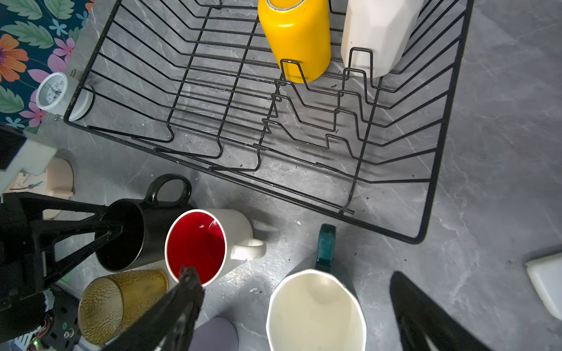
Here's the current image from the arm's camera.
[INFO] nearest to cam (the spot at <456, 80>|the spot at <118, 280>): The spot at <456, 80>.
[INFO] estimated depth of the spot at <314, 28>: 217 millimetres.
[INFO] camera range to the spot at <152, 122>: 388 millimetres.
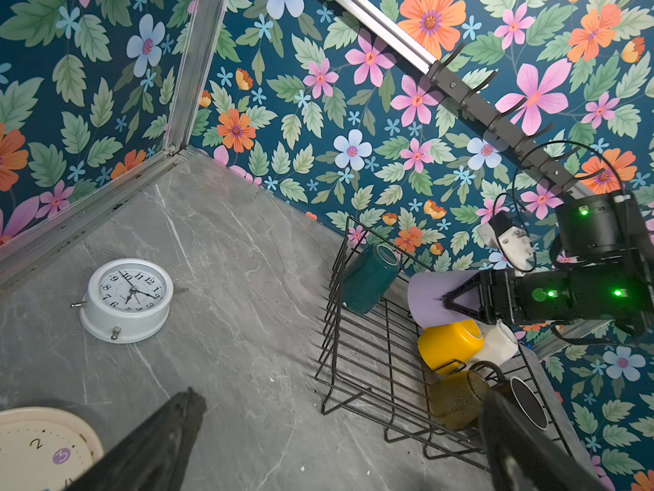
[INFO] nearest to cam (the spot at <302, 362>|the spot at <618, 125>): The spot at <302, 362>.
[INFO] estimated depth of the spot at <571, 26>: 489 millimetres.
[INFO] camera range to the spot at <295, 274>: 559 millimetres.
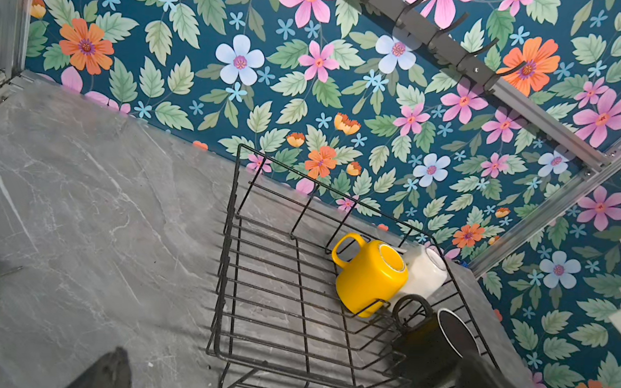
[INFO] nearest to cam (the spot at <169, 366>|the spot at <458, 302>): The spot at <169, 366>.
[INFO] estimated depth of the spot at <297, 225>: 635 millimetres.
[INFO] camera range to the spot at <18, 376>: 295 millimetres.
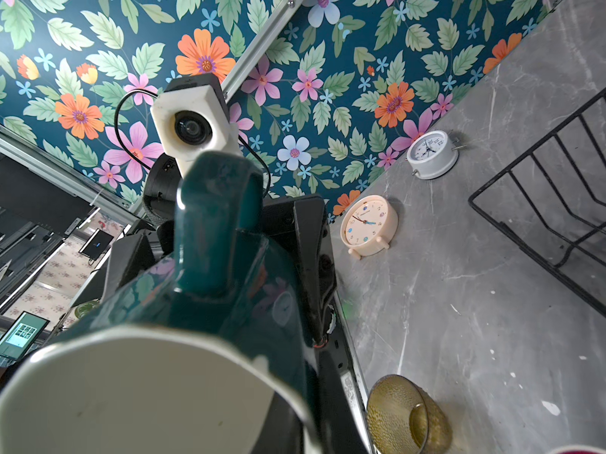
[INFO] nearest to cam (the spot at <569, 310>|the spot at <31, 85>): The spot at <569, 310>.
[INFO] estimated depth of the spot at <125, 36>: 493 millimetres.
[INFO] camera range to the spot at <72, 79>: 518 millimetres.
